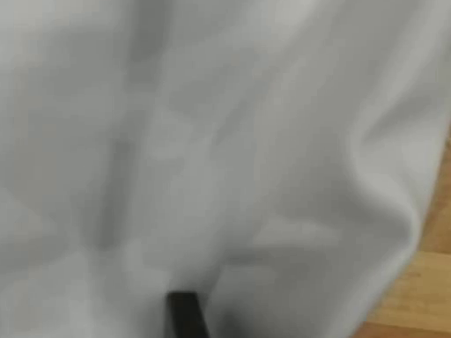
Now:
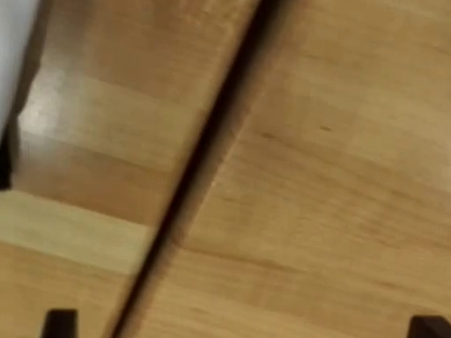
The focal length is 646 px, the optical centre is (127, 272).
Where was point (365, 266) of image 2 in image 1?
out of view
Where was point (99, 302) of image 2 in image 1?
out of view
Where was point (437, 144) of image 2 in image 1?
out of view
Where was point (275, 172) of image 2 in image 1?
out of view
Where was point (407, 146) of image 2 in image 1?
out of view
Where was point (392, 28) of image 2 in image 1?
out of view
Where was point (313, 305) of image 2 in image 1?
out of view
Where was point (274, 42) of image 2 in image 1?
out of view
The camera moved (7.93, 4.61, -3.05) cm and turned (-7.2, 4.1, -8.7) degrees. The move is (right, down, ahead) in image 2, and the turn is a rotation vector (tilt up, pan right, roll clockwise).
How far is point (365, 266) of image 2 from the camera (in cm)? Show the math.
Match in image 1: out of view, so can't triangulate
Depth ≈ 25.6 cm
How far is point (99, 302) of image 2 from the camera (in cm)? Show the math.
Match in image 1: out of view, so can't triangulate
Depth ≈ 28.1 cm
